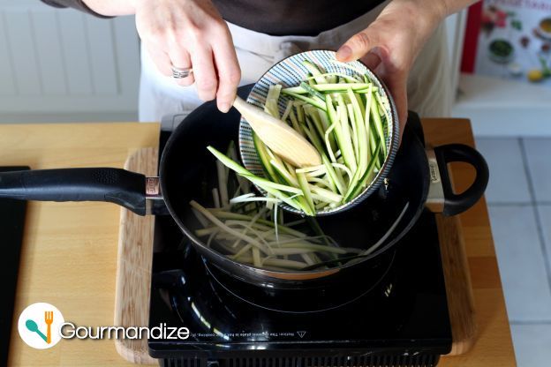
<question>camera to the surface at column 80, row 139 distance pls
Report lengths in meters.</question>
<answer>1.267 meters, roughly.</answer>
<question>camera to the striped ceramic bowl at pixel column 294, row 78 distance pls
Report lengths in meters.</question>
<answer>1.134 meters, roughly.</answer>
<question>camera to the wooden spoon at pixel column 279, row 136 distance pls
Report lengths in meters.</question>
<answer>1.096 meters, roughly.</answer>
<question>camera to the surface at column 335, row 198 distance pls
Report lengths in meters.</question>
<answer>1.120 meters, roughly.</answer>
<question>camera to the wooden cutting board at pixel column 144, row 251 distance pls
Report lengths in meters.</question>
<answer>1.158 meters, roughly.</answer>
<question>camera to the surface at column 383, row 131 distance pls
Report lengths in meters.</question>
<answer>1.112 meters, roughly.</answer>
